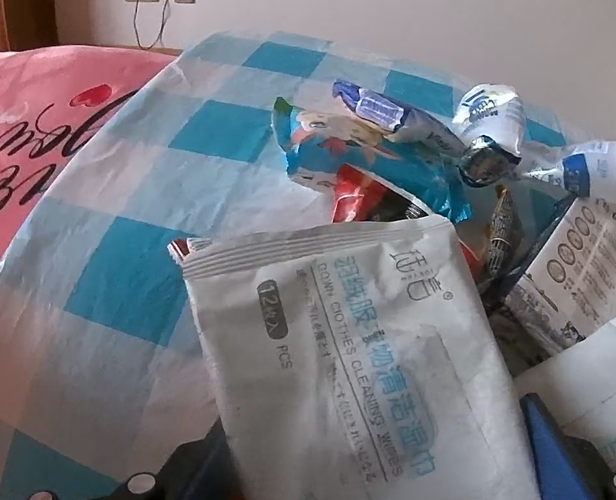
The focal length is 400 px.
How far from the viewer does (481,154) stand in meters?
0.190

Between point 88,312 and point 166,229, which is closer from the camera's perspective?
point 88,312

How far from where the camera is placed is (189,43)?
137.9 cm

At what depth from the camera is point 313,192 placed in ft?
0.676

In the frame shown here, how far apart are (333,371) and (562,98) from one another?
1.425 m

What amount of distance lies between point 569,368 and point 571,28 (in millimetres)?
1311

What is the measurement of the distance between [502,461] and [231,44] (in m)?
0.345

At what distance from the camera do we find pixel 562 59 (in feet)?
3.273

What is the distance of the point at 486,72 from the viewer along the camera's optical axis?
1145 millimetres

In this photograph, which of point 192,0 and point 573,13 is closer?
point 573,13

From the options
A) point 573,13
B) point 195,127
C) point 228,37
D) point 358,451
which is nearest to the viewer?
point 358,451

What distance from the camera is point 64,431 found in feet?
0.395

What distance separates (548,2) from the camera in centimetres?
88.2

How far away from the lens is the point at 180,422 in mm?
130

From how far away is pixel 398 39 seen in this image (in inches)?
46.03

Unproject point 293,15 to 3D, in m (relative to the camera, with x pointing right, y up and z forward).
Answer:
(-0.086, 0.812, 1.208)

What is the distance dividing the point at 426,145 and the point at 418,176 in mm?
20

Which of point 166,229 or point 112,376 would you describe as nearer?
point 112,376

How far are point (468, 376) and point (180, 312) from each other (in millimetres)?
113

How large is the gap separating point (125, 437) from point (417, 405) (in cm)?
10.5

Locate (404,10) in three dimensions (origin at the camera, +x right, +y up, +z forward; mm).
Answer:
(265, 783, 1083)

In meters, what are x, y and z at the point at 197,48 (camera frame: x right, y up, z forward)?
(-0.100, 0.172, 0.299)

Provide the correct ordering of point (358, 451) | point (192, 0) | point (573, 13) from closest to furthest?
1. point (358, 451)
2. point (573, 13)
3. point (192, 0)
